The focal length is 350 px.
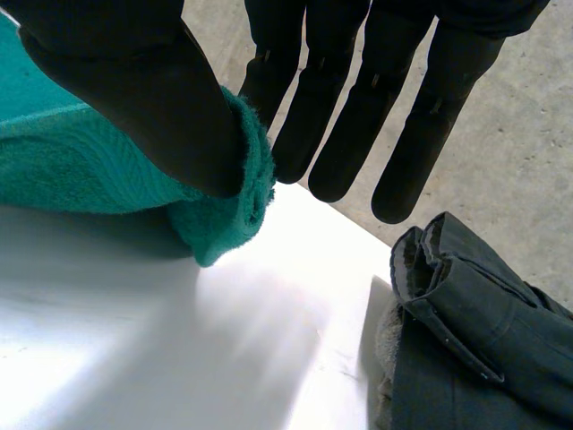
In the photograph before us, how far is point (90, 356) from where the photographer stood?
16.2 cm

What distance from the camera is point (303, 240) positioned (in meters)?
0.41

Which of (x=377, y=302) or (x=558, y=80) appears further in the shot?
(x=558, y=80)

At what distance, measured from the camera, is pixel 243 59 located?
0.63m

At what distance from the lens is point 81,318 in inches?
6.93

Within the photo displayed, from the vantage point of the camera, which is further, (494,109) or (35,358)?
(494,109)

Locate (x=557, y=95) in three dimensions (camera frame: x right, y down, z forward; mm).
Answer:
(391, -166, 498)

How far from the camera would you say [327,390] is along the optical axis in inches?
8.85

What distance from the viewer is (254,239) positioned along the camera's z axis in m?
0.35

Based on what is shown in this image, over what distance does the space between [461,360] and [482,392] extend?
0.056 feet

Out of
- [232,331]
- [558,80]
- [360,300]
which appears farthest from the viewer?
[558,80]

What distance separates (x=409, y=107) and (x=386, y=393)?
0.46 metres

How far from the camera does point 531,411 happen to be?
0.17 m

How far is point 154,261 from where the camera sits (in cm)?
24.1

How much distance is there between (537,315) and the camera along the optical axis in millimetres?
184

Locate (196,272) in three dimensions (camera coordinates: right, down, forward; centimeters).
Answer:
(-6.3, 4.4, 25.5)

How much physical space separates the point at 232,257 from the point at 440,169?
41.2cm

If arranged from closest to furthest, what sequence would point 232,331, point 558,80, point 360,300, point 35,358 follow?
point 35,358
point 232,331
point 360,300
point 558,80

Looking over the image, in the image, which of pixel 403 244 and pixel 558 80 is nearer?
pixel 403 244

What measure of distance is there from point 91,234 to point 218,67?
1.650 ft

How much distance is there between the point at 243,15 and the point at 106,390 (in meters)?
0.62

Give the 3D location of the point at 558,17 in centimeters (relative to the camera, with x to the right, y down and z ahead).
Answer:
(37.7, -26.7, 48.1)

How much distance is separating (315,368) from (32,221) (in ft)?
0.66
